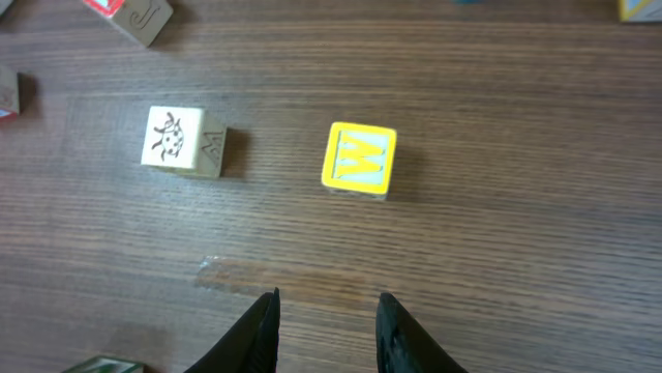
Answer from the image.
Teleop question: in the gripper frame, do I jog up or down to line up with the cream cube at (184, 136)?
up
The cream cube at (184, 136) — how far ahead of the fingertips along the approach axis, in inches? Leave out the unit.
3.4
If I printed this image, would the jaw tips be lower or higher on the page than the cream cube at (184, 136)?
lower
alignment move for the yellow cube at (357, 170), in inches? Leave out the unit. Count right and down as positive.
0.5, -0.6
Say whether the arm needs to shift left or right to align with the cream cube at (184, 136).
left
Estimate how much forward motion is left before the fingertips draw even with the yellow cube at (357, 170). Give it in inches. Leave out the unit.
2.6
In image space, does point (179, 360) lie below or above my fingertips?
below
